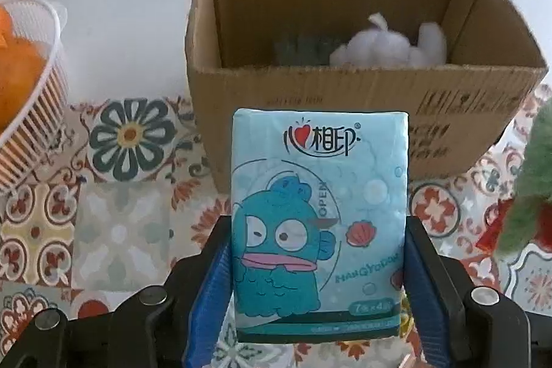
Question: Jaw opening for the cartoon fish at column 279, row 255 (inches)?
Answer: 1.1 inches

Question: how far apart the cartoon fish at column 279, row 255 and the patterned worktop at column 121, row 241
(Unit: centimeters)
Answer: 24.6 centimeters

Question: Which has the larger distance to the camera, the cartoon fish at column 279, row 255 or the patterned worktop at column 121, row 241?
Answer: the patterned worktop

